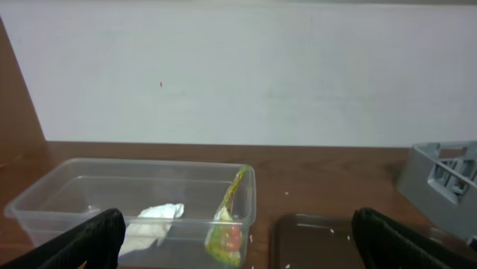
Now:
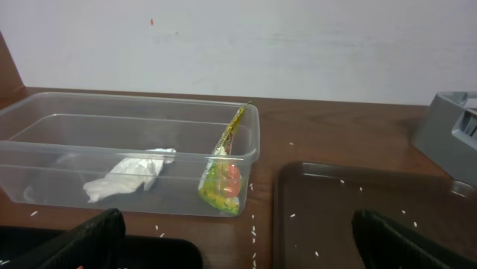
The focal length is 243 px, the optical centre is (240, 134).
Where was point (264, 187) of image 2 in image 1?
[263, 238]
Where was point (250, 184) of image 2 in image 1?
[250, 237]
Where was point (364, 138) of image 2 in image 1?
[353, 185]
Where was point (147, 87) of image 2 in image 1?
[156, 139]
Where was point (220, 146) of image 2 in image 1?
[223, 206]
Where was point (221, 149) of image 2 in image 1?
[224, 210]
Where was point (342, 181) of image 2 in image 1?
[332, 231]
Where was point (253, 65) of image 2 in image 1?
[251, 118]
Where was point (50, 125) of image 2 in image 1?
[75, 186]
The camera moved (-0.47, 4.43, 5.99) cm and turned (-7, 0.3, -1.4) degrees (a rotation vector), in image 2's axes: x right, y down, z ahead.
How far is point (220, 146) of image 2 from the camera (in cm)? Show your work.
Same point in image 1: (223, 206)
Lens distortion: small
With the camera's turn undone = (223, 206) rotated by (7, -0.3, 1.4) degrees = (221, 174)
Parallax in y = 174 - 146 = 28 px
Pixels from centre = 174 - 134 = 40 px
Depth = (focal length * move down - pixels from centre * move ahead) / parallax = (243 * 4.43 - 40 * 5.99) / 28 = (1076.49 - 239.6) / 28 = 836.89 / 28 = 29.9 cm
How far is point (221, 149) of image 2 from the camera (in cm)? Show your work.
Same point in image 1: (224, 210)
Lens distortion: small
With the camera's turn undone = (224, 210) rotated by (7, -0.3, 1.4) degrees = (222, 178)
Parallax in y = 178 - 149 = 29 px
Pixels from centre = 178 - 134 = 44 px
Depth = (focal length * move down - pixels from centre * move ahead) / parallax = (243 * 4.43 - 44 * 5.99) / 29 = (1076.49 - 263.56) / 29 = 812.93 / 29 = 28.0 cm
